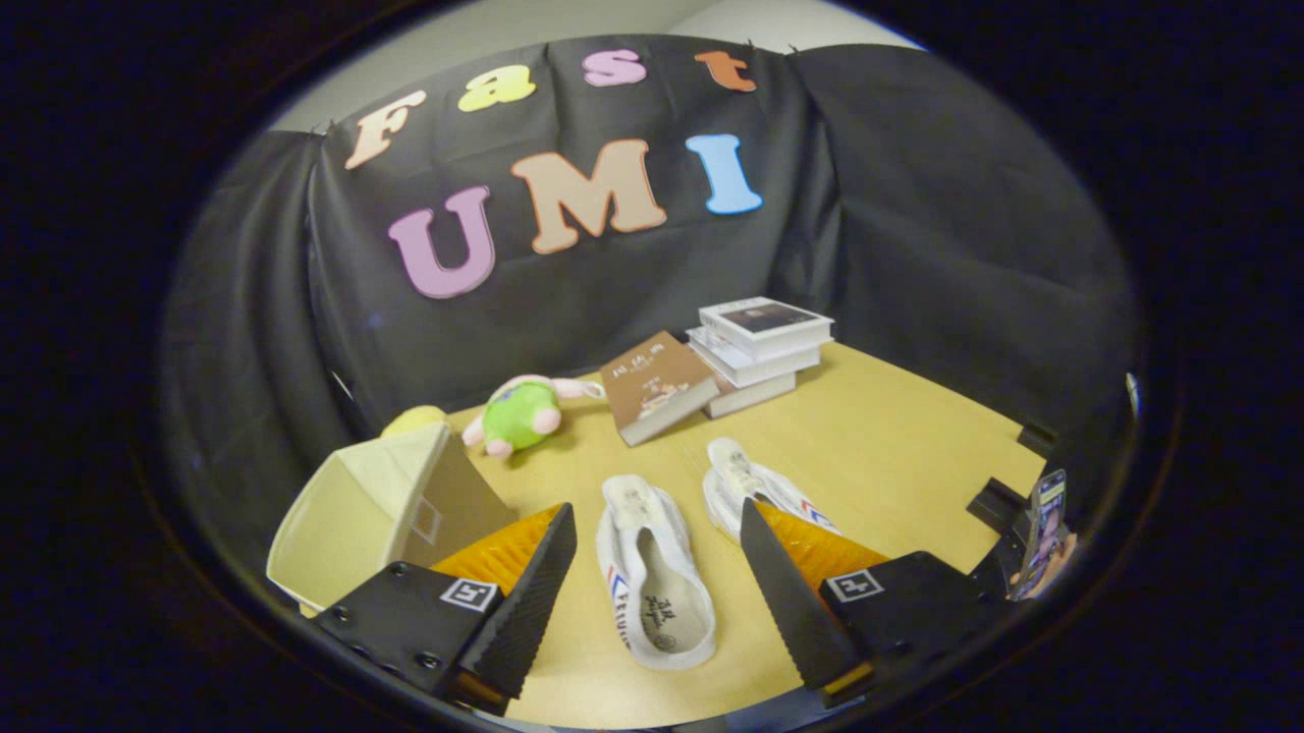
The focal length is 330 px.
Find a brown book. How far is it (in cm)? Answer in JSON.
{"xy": [658, 380], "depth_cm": 57.0}
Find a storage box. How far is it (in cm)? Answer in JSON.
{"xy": [414, 474], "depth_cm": 21.8}
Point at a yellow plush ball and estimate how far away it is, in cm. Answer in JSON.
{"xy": [423, 415], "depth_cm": 49.8}
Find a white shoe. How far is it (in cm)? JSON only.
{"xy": [736, 480], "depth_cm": 30.1}
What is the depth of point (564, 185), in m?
0.715
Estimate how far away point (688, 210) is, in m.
0.831
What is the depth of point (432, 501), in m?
0.220
